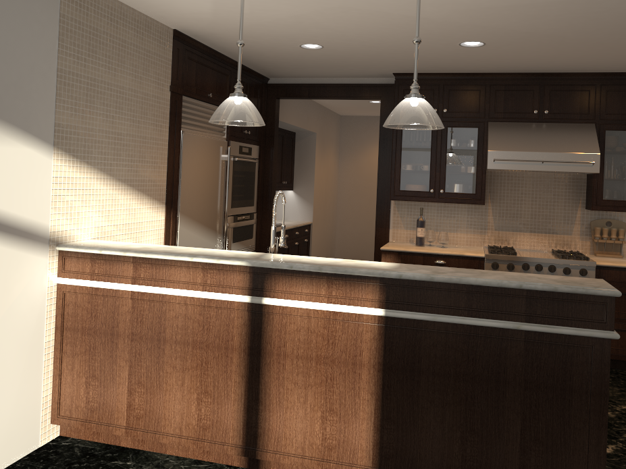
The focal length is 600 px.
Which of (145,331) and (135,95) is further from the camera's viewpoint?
(135,95)

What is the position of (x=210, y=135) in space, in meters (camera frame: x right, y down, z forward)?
(-0.89, -0.86, 5.14)

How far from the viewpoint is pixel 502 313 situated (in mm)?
2762

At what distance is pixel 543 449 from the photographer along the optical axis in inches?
109

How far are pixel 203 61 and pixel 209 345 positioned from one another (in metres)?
2.66

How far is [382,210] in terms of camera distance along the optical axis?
243 inches

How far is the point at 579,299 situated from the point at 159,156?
294cm

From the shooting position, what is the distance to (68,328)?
3.37m

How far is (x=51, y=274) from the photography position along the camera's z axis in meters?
3.31

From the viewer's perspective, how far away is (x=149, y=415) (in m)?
3.28

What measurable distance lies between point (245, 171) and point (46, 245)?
113 inches

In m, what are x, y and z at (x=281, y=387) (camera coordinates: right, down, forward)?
(-0.16, 0.76, 3.08)

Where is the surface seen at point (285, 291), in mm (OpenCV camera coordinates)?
(-135, 281, 3027)

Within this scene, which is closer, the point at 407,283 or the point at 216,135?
the point at 407,283

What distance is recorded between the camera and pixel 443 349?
112 inches

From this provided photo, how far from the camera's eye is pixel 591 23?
3694mm

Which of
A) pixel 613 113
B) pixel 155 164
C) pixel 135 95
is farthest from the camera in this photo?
pixel 613 113

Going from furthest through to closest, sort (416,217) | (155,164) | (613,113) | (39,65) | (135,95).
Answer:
1. (416,217)
2. (613,113)
3. (155,164)
4. (135,95)
5. (39,65)

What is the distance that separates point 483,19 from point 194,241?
283 cm

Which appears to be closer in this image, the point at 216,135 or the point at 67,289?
the point at 67,289

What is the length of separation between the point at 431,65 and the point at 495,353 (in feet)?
10.7

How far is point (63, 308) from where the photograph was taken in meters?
3.36

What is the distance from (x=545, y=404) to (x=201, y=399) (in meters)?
1.68
